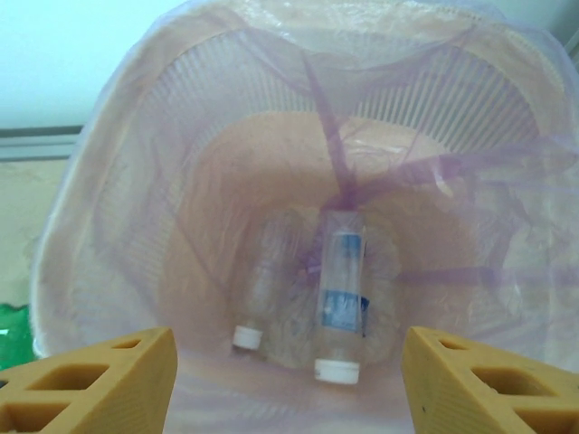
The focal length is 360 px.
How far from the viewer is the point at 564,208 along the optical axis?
0.167 metres

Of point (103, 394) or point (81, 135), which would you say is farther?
point (81, 135)

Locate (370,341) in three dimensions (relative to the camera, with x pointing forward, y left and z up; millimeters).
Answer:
(413, -97, -147)

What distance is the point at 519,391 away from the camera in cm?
7.0

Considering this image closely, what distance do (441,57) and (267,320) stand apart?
0.337 m

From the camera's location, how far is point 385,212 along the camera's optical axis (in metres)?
0.426

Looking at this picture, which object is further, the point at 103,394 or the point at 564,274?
the point at 564,274

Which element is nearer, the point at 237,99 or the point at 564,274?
the point at 564,274

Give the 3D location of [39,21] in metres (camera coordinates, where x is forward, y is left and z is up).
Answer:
(0.446, 0.313, 0.244)

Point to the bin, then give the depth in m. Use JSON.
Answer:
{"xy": [164, 181], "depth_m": 0.248}

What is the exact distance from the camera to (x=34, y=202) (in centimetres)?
53.2

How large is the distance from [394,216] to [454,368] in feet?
1.170

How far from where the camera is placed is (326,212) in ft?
1.561

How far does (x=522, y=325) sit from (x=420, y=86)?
0.155 meters

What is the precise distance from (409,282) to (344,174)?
0.465ft

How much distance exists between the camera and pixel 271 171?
15.63 inches

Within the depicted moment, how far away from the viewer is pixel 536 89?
0.590 feet

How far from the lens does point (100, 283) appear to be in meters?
0.186
